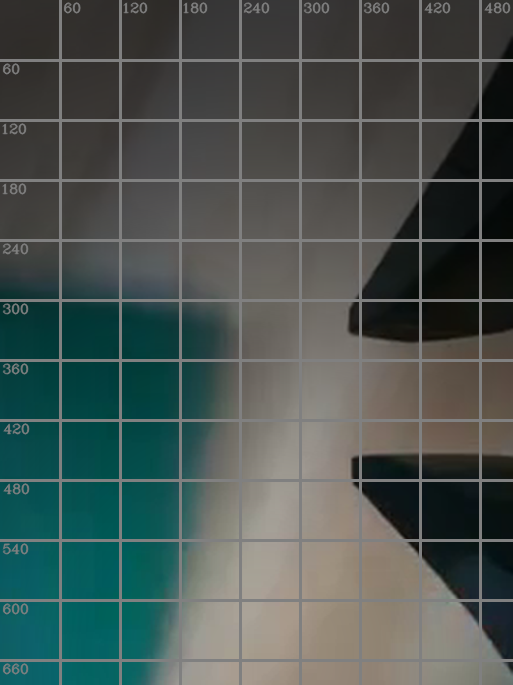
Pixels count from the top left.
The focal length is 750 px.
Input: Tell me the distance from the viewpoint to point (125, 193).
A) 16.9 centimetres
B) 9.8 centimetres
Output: A
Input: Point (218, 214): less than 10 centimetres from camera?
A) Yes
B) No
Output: B
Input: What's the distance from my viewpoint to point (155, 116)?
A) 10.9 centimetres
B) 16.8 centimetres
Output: B
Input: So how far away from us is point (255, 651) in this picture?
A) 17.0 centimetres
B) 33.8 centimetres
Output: A
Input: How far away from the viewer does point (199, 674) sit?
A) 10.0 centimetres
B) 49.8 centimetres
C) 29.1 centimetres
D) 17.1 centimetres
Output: D
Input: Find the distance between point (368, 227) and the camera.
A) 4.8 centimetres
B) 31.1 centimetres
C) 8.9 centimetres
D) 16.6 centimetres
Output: D
